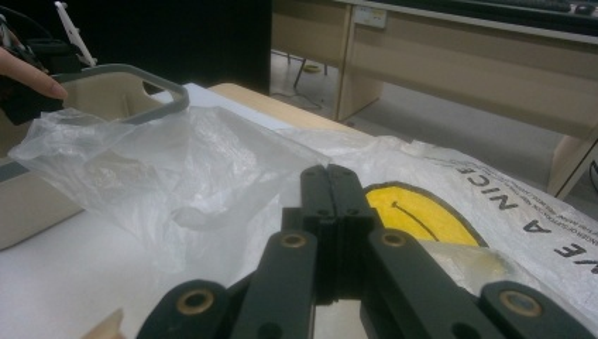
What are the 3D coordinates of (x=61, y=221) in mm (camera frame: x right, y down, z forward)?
(-255, 55, 327)

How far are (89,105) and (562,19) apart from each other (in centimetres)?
134.7

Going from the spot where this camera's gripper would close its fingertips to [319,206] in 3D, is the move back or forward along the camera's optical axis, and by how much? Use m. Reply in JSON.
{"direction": "back", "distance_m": 0.027}

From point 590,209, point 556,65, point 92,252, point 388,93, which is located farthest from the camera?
point 388,93

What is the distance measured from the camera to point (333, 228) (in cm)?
8.0

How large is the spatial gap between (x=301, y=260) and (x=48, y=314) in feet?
0.957

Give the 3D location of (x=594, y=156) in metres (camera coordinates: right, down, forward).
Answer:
(1.263, -0.059, 1.302)

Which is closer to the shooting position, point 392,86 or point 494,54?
point 494,54

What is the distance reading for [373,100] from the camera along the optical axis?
2.275 metres

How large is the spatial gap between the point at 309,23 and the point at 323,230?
1924 millimetres

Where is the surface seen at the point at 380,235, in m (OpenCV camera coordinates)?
(0.019, 0.016, 0.073)

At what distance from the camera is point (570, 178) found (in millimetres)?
1377

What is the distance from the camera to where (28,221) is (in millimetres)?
300

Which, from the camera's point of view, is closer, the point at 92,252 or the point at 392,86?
the point at 92,252

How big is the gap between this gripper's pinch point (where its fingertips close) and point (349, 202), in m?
0.026

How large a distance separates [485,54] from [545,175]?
81.8 cm

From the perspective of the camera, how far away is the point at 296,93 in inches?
91.09

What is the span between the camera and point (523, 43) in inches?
50.07

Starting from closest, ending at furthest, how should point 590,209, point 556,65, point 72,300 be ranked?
point 72,300 → point 556,65 → point 590,209

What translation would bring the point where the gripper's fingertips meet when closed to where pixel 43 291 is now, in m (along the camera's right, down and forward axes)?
(-0.229, 0.099, 0.151)

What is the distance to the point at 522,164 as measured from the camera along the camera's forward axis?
5.753 ft

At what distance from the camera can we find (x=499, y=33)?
1299 millimetres

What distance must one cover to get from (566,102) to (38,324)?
1746mm

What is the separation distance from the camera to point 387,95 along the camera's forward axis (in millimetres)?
2430

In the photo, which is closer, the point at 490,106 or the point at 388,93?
the point at 490,106

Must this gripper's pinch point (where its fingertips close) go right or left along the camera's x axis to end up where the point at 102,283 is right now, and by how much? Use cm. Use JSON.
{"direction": "left", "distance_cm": 18.4}

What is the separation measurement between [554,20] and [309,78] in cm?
176.8
